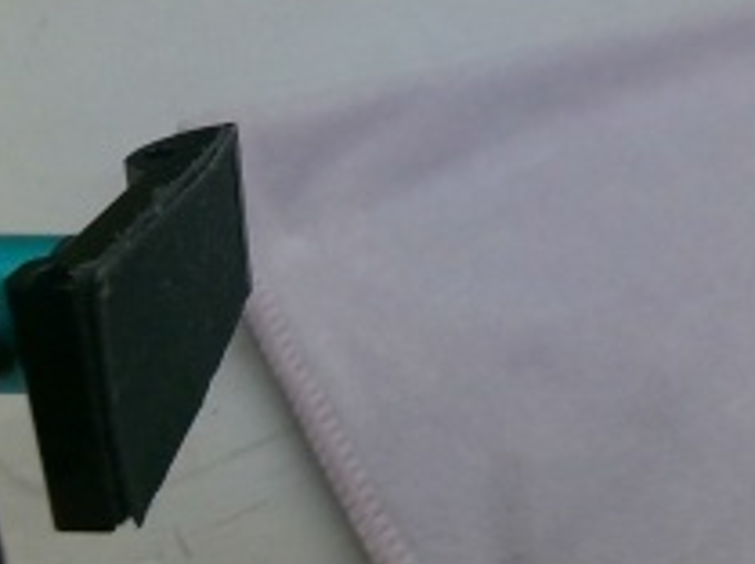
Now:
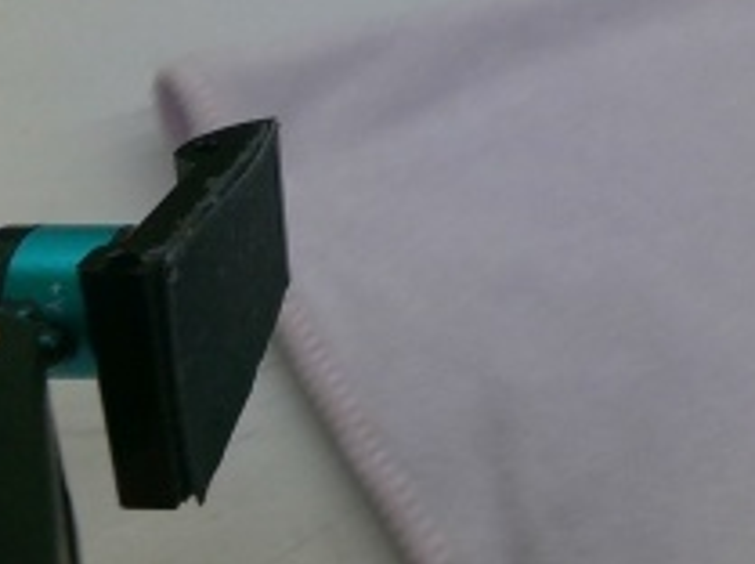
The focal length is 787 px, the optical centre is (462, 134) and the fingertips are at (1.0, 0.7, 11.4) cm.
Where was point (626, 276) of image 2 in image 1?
[641, 349]
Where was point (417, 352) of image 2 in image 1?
[428, 424]
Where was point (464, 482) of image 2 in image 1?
out of view
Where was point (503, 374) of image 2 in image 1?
[514, 448]
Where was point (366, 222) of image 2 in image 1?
[380, 287]
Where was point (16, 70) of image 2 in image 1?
[36, 119]
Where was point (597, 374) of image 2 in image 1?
[610, 451]
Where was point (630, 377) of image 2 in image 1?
[643, 456]
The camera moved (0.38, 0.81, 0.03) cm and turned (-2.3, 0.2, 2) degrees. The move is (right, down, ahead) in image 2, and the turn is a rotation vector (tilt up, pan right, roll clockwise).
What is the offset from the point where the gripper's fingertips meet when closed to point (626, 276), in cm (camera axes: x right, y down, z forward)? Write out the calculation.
Match in image 1: (641, 349)
Lens distortion: small
With the camera's turn undone = (641, 349) rotated by (2.3, -0.2, -2) degrees = (643, 309)
Shift in y = 309 - 276 = 33 px
Pixels from centre = 309 - 134 = 175 px
Depth = (focal length · move down - pixels from centre · move ahead) / shift = (787 · 0.81 - 175 · 0.03) / 33 = (637.47 - 5.25) / 33 = 632.22 / 33 = 19.2 cm
Right of the camera = (x - centre x) · depth / focal length = (626 - 462) · 19.2 / 787 = 4.0 cm
Down from the camera = (y - centre y) · depth / focal length = (276 - 134) · 19.2 / 787 = 3.5 cm
From the fingertips = (right, down, depth) - fingertips = (4.0, 3.5, 19.2) - (1.0, 0.7, 11.4) = (3.0, 2.8, 7.8) cm
Between the fingers? no
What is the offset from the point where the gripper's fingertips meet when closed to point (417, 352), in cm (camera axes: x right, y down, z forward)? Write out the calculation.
Match in image 1: (428, 424)
Lens distortion: small
With the camera's turn undone = (428, 424) rotated by (2.3, -0.2, -2) degrees = (435, 390)
Shift in y = 390 - 352 = 38 px
Pixels from centre = 390 - 134 = 256 px
Depth = (focal length · move down - pixels from centre · move ahead) / shift = (787 · 0.81 - 256 · 0.03) / 38 = (637.47 - 7.68) / 38 = 629.79 / 38 = 16.6 cm
Right of the camera = (x - centre x) · depth / focal length = (417 - 462) · 16.6 / 787 = -0.9 cm
Down from the camera = (y - centre y) · depth / focal length = (352 - 134) · 16.6 / 787 = 4.6 cm
From the fingertips = (right, down, depth) - fingertips = (-0.9, 4.6, 16.6) - (1.0, 0.7, 11.4) = (-1.9, 3.9, 5.2) cm
Between the fingers? no
